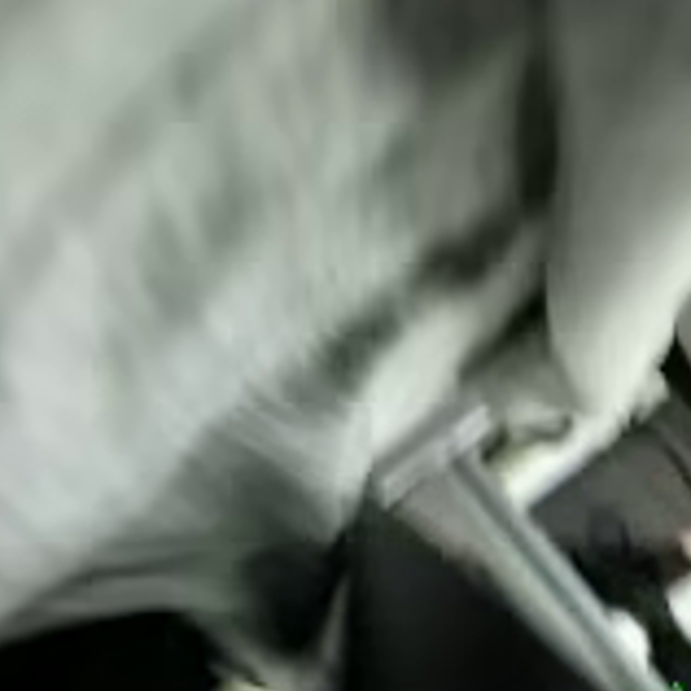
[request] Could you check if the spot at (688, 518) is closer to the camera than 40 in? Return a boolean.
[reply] false
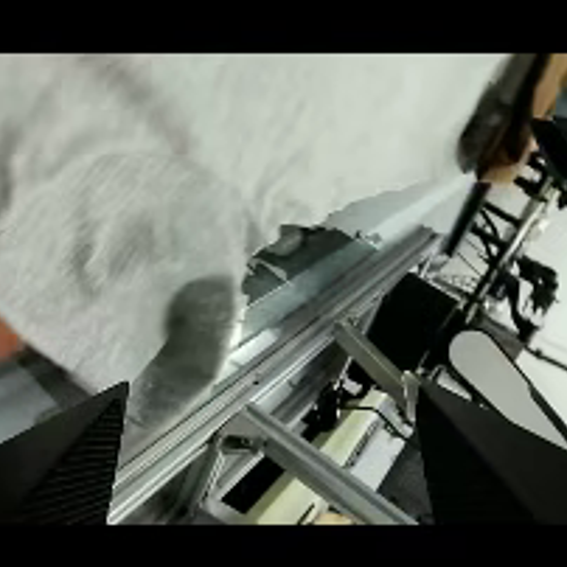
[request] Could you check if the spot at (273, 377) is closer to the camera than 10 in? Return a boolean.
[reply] false
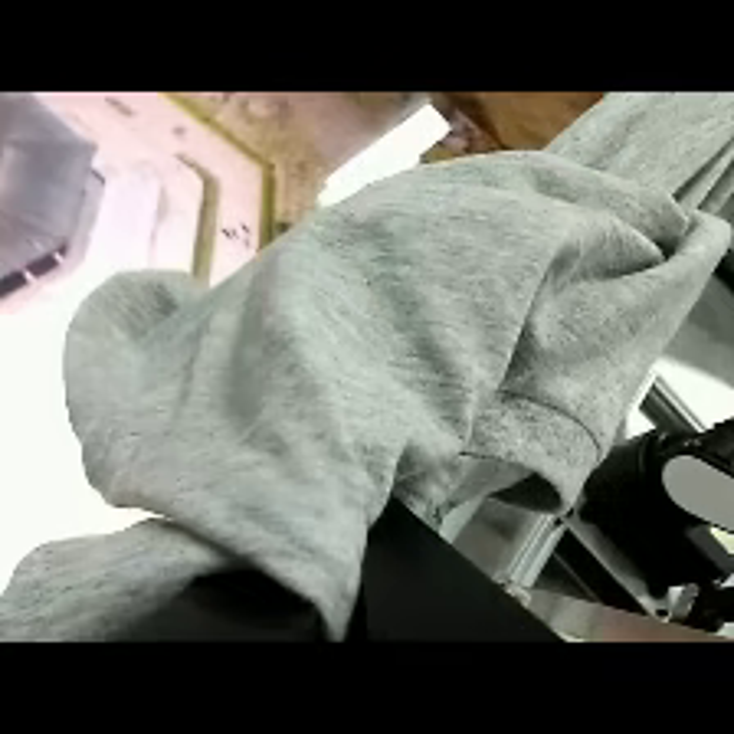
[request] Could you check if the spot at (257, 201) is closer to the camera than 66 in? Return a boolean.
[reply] true
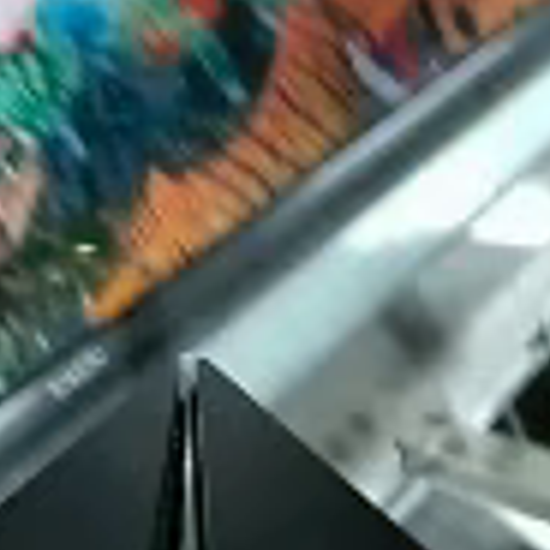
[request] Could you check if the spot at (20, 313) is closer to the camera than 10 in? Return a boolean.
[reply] false
